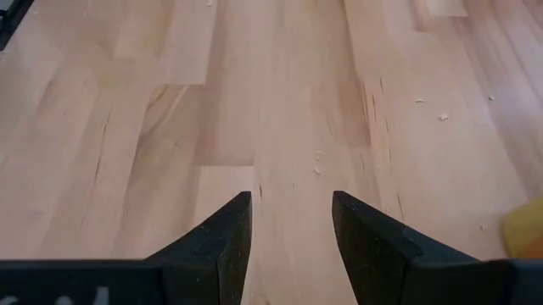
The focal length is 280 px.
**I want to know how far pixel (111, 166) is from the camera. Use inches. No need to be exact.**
Around 8 inches.

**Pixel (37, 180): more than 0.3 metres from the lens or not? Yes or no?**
no

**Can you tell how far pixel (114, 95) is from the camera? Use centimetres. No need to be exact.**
The camera is 24 centimetres from pixel (114, 95).

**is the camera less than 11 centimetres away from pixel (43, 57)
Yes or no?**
no

